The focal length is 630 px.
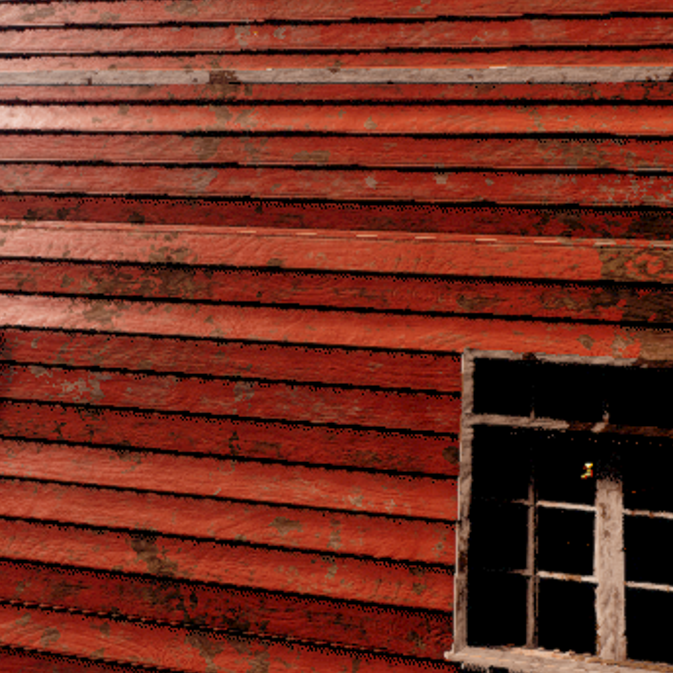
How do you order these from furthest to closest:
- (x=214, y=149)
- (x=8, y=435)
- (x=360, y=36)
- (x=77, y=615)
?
(x=360, y=36), (x=214, y=149), (x=8, y=435), (x=77, y=615)

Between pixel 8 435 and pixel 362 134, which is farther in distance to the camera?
pixel 362 134

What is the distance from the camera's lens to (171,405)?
3.24 m

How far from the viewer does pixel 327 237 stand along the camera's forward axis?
141 inches

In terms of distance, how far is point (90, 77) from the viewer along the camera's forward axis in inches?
156

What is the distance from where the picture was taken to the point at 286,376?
10.8ft

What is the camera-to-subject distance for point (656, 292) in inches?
138

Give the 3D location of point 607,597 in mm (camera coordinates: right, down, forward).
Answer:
(1236, 1227, 3003)

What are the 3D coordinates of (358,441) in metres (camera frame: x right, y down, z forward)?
(0.10, 0.55, 3.20)

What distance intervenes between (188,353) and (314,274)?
81 centimetres

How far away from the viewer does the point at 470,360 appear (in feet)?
10.9

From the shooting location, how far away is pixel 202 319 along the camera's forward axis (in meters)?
3.42

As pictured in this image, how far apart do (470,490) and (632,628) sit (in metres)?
3.95

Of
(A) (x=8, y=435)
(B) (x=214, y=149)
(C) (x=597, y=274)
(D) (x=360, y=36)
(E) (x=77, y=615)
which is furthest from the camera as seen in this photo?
(D) (x=360, y=36)

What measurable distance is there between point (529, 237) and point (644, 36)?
1.38 meters

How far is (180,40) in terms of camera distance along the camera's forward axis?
4.07 meters

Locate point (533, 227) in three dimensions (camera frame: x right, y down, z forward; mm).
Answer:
(1012, -550, 3628)

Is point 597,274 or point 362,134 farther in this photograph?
point 362,134

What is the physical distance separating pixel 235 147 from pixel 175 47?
84 cm

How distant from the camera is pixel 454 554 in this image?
301 cm

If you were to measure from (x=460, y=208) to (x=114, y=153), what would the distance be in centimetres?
205

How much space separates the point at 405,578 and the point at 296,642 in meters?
0.61

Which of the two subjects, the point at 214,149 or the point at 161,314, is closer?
the point at 161,314
